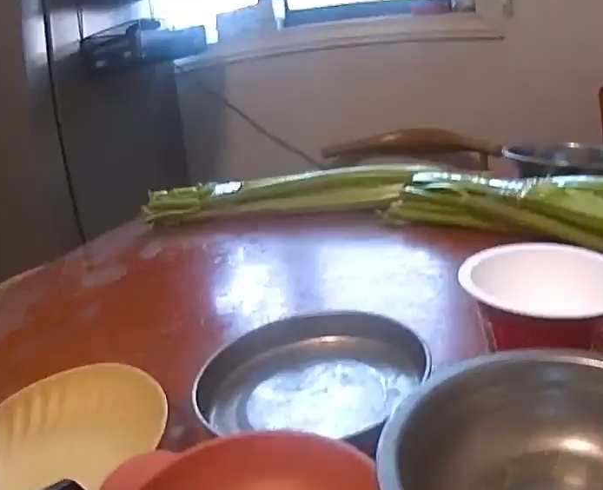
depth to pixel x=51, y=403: 0.31 meters
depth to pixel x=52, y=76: 1.00 meters
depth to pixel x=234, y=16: 1.49 meters
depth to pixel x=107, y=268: 0.61 meters
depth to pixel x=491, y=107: 1.39 meters
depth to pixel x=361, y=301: 0.42 meters
